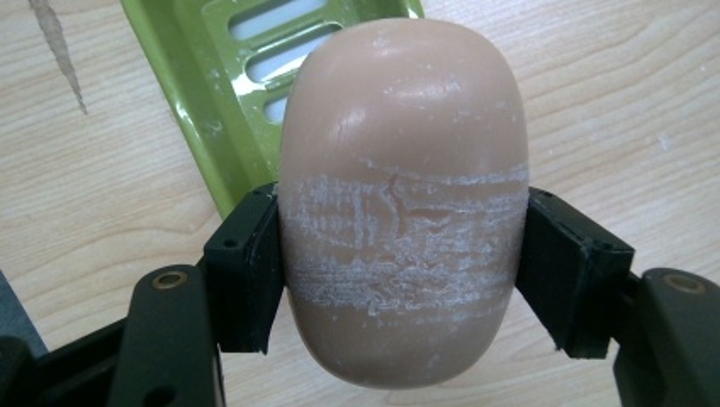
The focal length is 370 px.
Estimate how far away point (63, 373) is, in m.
0.06
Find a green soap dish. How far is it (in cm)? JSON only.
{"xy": [226, 46], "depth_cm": 15.1}
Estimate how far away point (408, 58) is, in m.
0.06
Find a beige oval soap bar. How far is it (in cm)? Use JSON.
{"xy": [403, 183], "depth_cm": 6.3}
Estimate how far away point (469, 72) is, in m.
0.07
